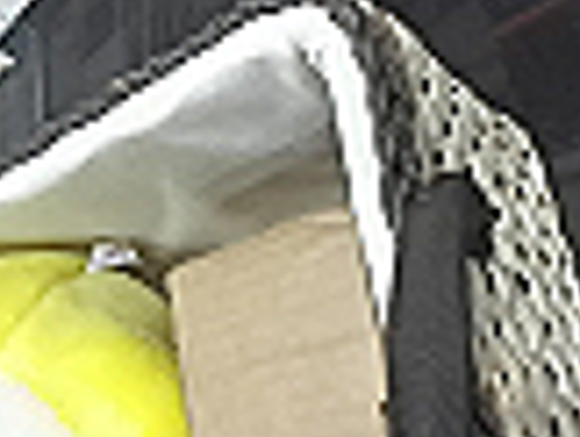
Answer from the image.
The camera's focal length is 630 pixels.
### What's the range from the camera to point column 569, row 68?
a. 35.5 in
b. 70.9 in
a

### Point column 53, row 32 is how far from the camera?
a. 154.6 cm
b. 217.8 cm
b

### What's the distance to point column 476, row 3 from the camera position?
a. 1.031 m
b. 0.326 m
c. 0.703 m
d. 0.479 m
a

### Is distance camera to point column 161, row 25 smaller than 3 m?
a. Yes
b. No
a

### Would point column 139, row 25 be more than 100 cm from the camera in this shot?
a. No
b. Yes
b

